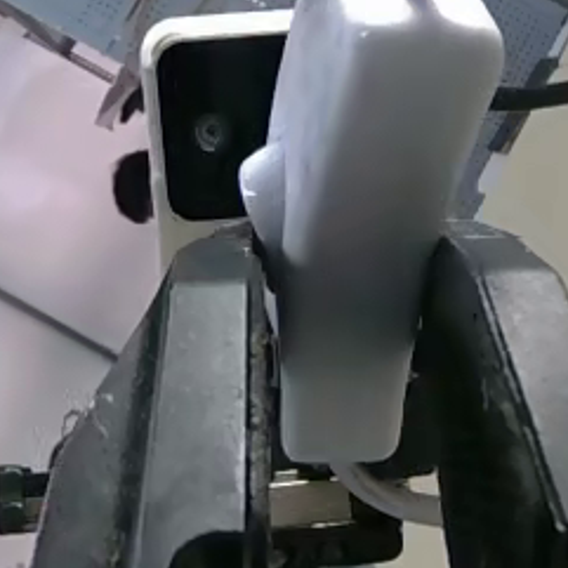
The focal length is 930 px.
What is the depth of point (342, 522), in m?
0.167
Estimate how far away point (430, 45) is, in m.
0.079
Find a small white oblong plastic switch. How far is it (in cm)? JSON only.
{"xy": [390, 69], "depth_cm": 8.0}
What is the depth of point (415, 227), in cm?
8.9
